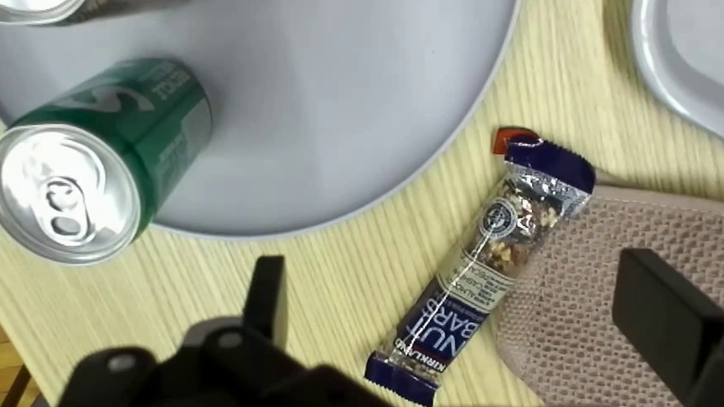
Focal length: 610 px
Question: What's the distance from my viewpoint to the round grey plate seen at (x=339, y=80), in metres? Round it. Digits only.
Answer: 0.29

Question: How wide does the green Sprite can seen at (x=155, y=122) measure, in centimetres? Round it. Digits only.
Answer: 5

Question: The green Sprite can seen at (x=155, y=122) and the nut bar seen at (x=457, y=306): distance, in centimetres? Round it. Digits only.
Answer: 17

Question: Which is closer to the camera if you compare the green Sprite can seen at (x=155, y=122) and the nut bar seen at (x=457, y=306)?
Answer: green Sprite can

